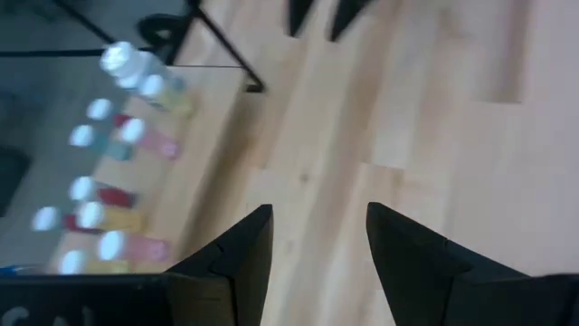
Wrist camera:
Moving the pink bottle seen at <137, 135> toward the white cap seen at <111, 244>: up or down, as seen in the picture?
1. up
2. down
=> 2
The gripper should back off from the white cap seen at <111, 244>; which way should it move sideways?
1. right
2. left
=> 1
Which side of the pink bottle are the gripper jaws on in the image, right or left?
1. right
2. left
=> 1
